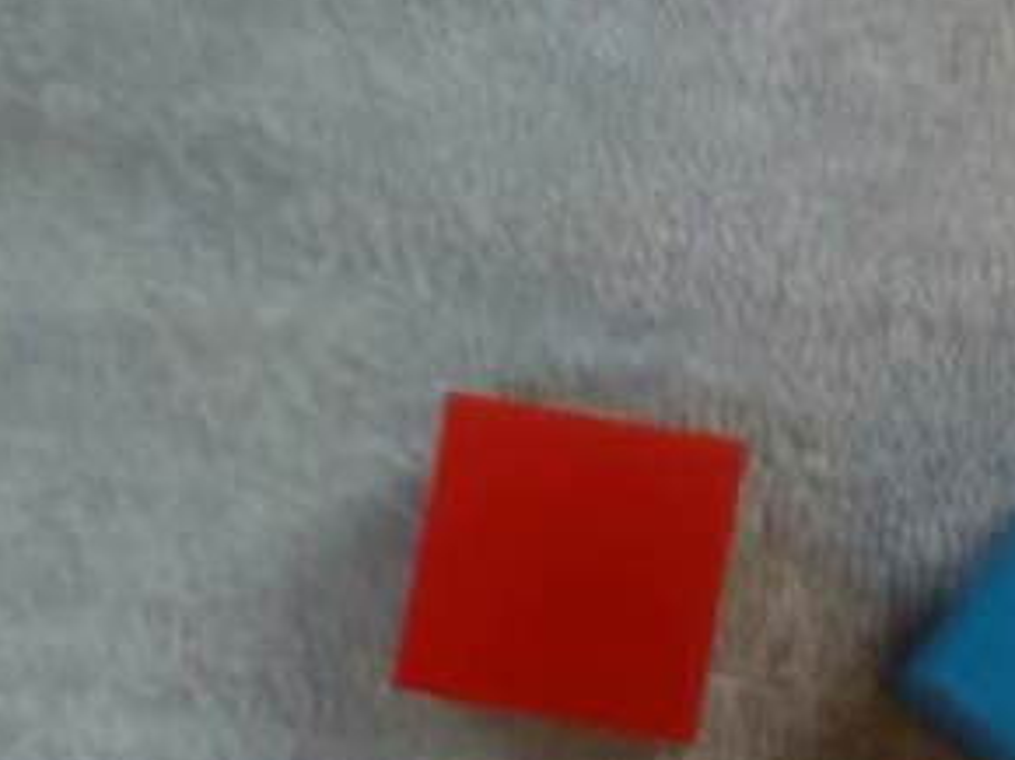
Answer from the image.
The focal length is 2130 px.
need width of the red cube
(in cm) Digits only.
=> 3.7
